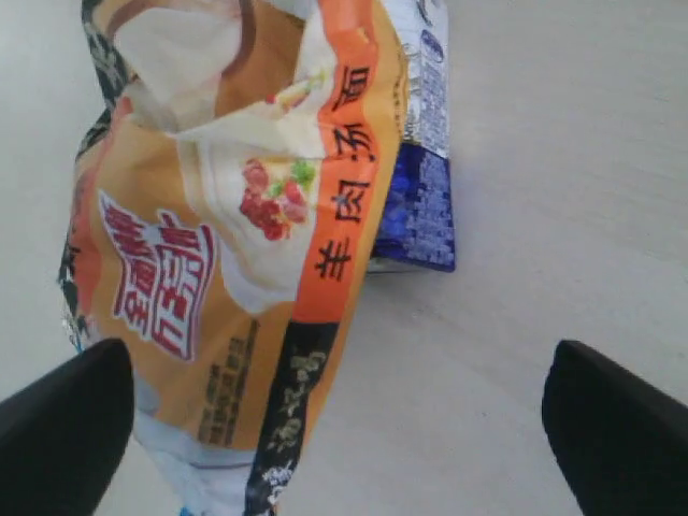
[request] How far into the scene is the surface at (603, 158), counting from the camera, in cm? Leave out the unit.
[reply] 16.2
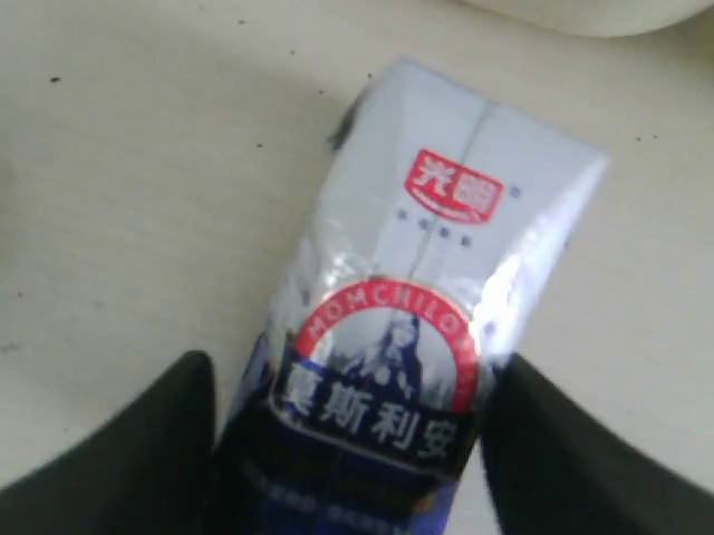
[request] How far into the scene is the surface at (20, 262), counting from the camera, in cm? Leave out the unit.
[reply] 14.4
